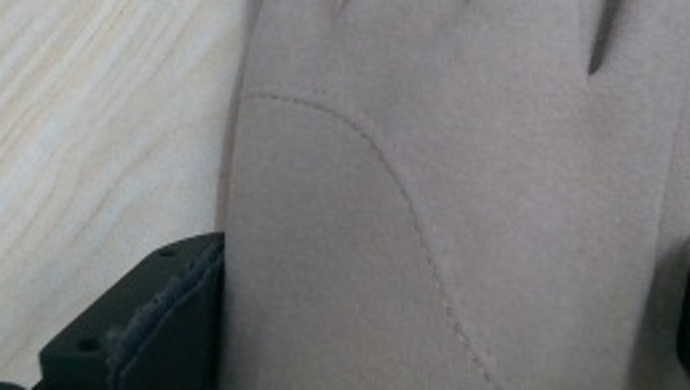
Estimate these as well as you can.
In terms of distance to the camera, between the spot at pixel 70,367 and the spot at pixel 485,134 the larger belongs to the spot at pixel 485,134.
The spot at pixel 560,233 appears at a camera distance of nine centimetres.
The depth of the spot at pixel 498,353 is eight centimetres.
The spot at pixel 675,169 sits ten centimetres from the camera.
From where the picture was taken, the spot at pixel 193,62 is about fourteen centimetres away.
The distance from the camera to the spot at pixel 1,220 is twelve centimetres.
